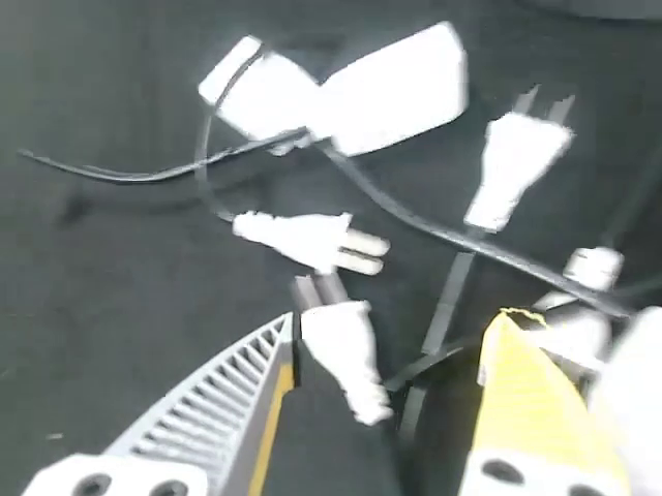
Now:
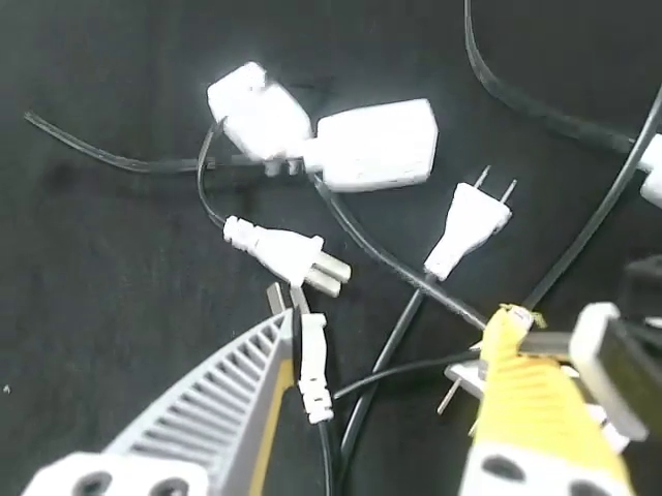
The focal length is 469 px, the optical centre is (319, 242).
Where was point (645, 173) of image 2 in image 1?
out of view
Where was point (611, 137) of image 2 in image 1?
out of view
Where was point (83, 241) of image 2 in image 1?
[104, 267]
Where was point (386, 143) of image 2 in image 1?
[399, 88]
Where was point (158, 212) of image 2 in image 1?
[172, 221]
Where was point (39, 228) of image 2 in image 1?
[61, 263]
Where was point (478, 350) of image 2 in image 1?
[555, 310]
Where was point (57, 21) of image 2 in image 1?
[40, 46]
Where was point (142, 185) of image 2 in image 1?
[151, 196]
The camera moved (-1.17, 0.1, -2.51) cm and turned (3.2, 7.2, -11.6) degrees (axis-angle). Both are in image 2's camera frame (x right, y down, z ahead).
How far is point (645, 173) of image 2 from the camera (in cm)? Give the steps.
In image 1: out of view, so can't triangulate
Depth by eye ≈ 21.6 cm
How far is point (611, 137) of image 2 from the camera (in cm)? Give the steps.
In image 1: out of view, so can't triangulate
Depth by eye ≈ 22.4 cm
